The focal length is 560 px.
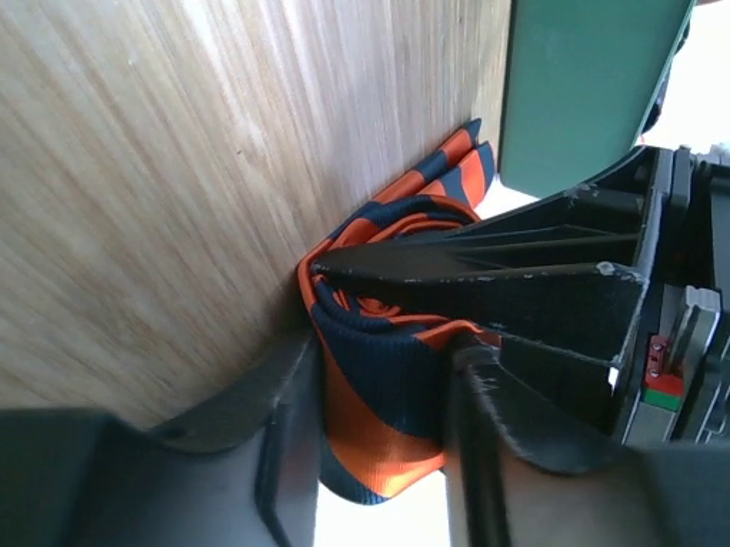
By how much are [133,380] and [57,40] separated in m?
0.055

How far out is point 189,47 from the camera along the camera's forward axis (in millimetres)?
84

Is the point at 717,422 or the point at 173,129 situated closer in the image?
the point at 173,129

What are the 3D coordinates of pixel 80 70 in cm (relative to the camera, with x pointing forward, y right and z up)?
(6.8, -3.4, 2.5)

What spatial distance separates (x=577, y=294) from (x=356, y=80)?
0.248 ft

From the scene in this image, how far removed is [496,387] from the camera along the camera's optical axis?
9.5 centimetres

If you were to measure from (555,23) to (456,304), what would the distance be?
0.719 ft

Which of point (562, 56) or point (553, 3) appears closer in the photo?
point (553, 3)

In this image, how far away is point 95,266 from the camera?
8.0cm

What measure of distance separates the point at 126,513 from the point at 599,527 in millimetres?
38

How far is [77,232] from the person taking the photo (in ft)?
0.248

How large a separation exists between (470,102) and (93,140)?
22.3 cm

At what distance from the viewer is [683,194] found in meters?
0.154

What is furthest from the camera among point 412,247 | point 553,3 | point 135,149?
point 553,3

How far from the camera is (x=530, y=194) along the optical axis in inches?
16.56

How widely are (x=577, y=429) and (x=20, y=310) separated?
0.075m

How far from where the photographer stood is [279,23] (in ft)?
0.337

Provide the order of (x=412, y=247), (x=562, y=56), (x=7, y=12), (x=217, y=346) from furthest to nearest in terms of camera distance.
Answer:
1. (x=562, y=56)
2. (x=412, y=247)
3. (x=217, y=346)
4. (x=7, y=12)

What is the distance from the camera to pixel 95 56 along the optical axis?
0.069 m

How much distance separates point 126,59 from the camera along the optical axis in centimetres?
7.4

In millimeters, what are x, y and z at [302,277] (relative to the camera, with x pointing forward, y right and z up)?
(140, -15, -1)

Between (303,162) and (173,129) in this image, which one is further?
(303,162)

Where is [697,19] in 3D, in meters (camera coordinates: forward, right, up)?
(0.505, 0.315, 0.241)
